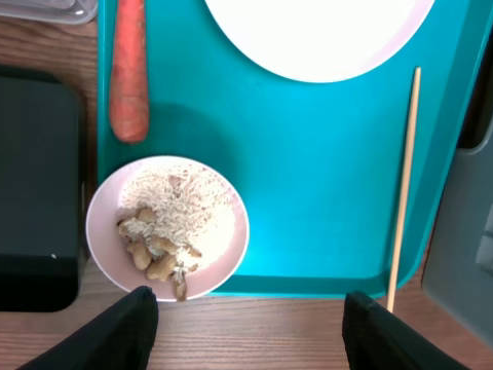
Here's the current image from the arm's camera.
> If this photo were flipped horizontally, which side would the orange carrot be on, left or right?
right
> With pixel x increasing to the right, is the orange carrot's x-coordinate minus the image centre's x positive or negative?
negative
